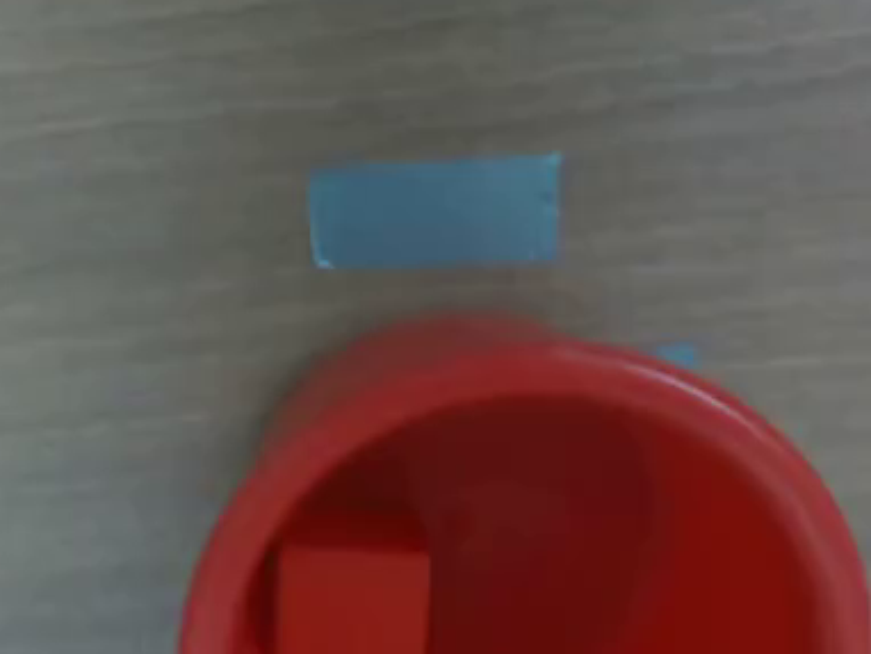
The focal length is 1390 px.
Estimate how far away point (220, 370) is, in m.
0.254
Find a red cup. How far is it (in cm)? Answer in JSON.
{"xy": [646, 650], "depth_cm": 25.7}
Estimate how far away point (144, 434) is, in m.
0.258
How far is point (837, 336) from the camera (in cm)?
25.3
